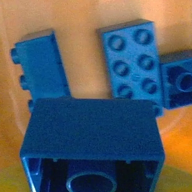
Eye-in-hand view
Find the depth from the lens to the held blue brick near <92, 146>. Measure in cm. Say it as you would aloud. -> six centimetres
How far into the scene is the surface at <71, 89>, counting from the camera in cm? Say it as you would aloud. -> seventeen centimetres
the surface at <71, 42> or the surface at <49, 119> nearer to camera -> the surface at <49, 119>
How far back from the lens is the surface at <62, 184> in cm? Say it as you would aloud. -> seven centimetres
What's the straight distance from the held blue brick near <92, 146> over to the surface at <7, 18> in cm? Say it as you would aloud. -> twelve centimetres
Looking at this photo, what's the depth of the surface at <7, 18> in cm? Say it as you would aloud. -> fifteen centimetres
